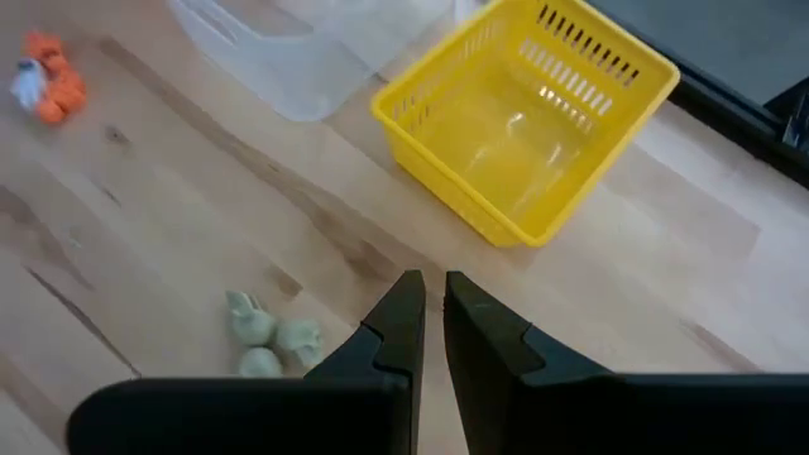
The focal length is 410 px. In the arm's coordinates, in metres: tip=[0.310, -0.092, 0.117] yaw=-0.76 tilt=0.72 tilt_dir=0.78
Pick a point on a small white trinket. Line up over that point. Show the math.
Small white trinket: pixel (254, 321)
Where the gripper would land: (414, 339)
Gap right in the picture ≈ -0.081 m
Gap up in the picture ≈ 0.006 m
Picture right, in the arm's axes = (cos(yaw), sin(yaw)) = (cos(-0.76), sin(-0.76)) = (0.725, -0.689)
Picture up, in the arm's axes = (-sin(yaw), cos(yaw)) = (0.689, 0.725)
Move = gap right × picture right + gap up × picture up = -0.081 × (0.725, -0.689) + 0.006 × (0.689, 0.725) = (-0.055, 0.060) m
New position = tip + move = (0.310, -0.092) + (-0.055, 0.060) = (0.255, -0.032) m
Distance to move = √((-0.055)² + 0.060²) = 0.081 m
Already lined up (within 0.02 m)? 0.081 ≥ 0.02, so no
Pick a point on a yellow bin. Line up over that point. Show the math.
Yellow bin: pixel (512, 114)
Where the gripper would land: (414, 339)
Gap right in the picture ≈ 0.070 m
Gap up in the picture ≈ 0.150 m
Picture right, in the arm's axes = (cos(yaw), sin(yaw)) = (cos(-0.76), sin(-0.76)) = (0.725, -0.689)
Picture up, in the arm's axes = (-sin(yaw), cos(yaw)) = (0.689, 0.725)
Move = gap right × picture right + gap up × picture up = 0.070 × (0.725, -0.689) + 0.150 × (0.689, 0.725) = (0.154, 0.061) m
New position = tip + move = (0.310, -0.092) + (0.154, 0.061) = (0.464, -0.031) m
Distance to move = √(0.154² + 0.061²) = 0.166 m
Already lined up (within 0.02 m)? 0.166 ≥ 0.02, so no
